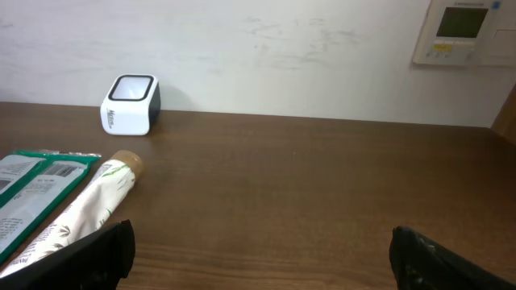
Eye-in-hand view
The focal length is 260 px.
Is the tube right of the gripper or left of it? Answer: left
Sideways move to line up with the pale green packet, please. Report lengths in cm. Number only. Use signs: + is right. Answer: -29.0
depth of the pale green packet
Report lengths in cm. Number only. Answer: 37.1
